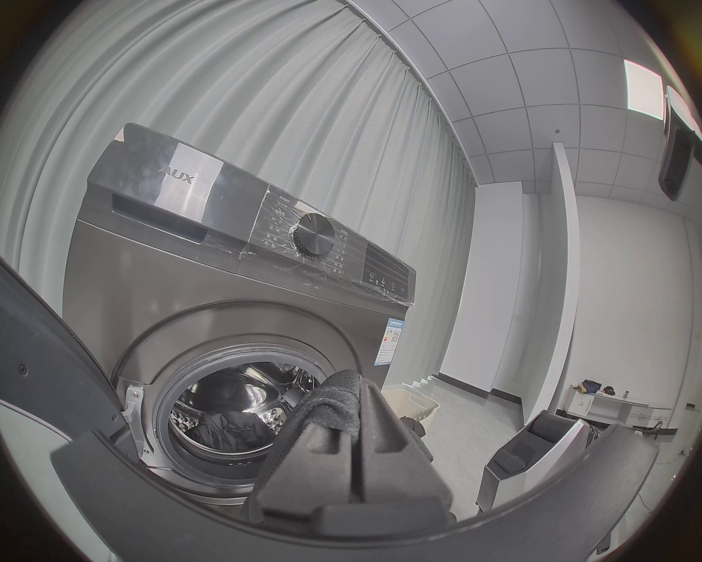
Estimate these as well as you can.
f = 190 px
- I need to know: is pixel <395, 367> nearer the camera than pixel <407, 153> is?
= no
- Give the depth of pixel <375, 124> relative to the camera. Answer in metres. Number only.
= 1.05
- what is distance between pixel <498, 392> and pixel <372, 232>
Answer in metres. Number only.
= 2.49
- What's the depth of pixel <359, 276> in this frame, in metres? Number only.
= 0.33
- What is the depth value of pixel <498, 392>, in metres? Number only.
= 1.78
